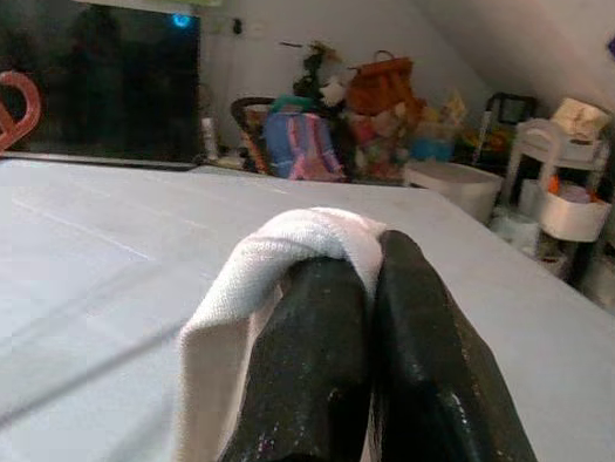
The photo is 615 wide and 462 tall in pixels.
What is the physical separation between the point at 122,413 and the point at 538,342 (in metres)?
0.368

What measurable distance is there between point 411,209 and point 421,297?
2.565 ft

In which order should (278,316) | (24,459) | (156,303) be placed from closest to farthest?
(278,316) < (24,459) < (156,303)

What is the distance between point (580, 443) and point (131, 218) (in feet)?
1.747

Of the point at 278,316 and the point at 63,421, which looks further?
the point at 63,421

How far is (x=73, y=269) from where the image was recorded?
47.3 cm

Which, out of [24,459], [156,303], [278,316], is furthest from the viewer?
[156,303]

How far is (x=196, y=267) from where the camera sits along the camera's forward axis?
0.508 metres

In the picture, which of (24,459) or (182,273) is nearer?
(24,459)

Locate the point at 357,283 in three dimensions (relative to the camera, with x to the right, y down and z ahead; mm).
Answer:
(8, 8, 75)

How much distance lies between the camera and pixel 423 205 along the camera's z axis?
2.832 ft

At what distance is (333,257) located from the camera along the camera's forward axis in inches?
3.06

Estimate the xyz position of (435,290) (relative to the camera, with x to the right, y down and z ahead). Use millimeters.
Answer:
(20, 9, 73)

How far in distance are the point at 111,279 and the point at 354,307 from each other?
442 millimetres

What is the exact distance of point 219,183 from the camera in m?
0.847

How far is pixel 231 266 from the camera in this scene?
0.270 ft

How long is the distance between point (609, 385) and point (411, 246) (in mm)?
413

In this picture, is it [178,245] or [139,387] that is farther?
[178,245]

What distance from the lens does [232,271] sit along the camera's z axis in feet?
0.267

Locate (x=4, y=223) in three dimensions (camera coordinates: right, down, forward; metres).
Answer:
(-0.353, -0.009, 0.553)

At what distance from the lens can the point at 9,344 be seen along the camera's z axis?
1.158ft

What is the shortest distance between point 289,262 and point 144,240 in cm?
51.1

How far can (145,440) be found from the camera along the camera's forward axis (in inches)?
11.17
